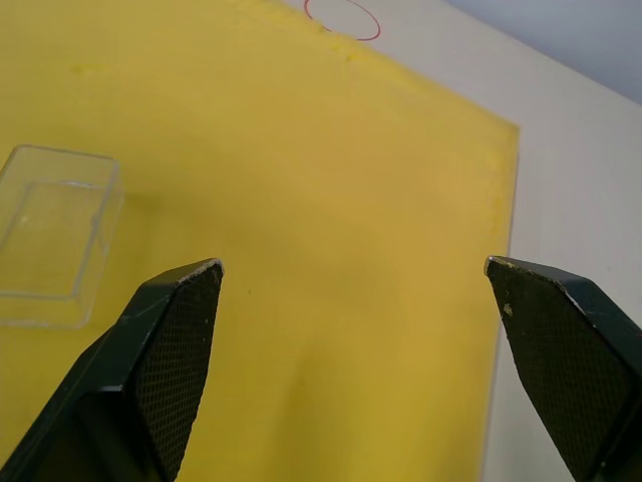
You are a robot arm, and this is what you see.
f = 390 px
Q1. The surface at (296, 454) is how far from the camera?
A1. 127 mm.

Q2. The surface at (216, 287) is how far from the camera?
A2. 97 mm.

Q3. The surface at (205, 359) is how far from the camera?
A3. 86 mm.

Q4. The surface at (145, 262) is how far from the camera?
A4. 156 mm.

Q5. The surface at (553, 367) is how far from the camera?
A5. 74 mm.

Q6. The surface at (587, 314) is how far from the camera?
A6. 66 mm.

